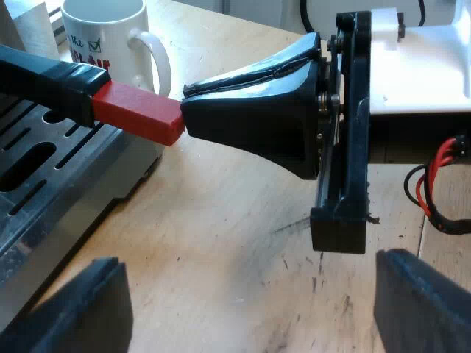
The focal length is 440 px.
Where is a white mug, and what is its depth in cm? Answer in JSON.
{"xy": [107, 31], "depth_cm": 41.7}
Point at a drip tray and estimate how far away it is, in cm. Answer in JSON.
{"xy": [64, 170], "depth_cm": 33.1}
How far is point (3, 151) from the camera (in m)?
0.342
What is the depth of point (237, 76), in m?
0.218
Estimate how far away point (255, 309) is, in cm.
32.8
